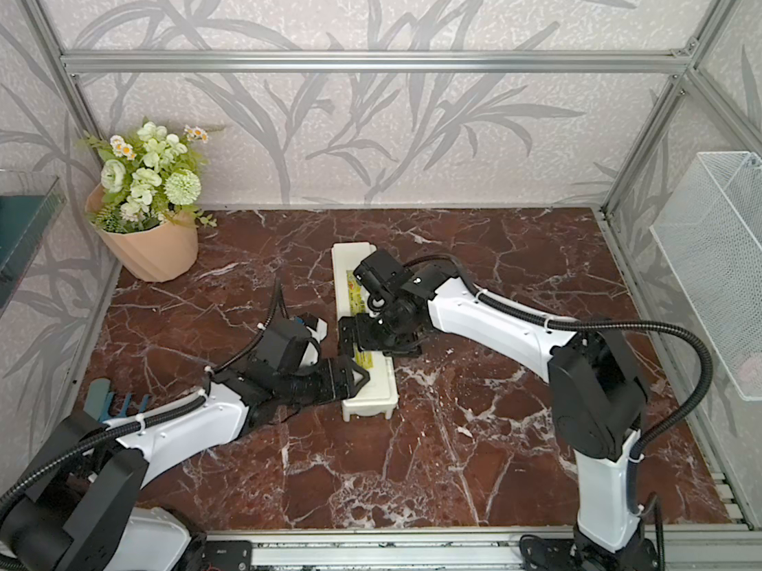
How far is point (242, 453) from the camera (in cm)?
86.6
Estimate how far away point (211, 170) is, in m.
1.189
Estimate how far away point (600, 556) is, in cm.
65.1
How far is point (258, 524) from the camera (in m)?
0.793
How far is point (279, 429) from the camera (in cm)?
89.2
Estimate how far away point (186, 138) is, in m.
0.904
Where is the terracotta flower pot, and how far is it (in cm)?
(167, 250), 97.0 cm
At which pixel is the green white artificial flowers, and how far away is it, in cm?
(149, 180), 88.0 cm
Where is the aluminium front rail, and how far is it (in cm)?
(692, 569), 76.4 cm
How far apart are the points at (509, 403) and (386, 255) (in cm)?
39.7
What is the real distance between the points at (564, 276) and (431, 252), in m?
0.292
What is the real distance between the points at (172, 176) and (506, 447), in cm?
75.0
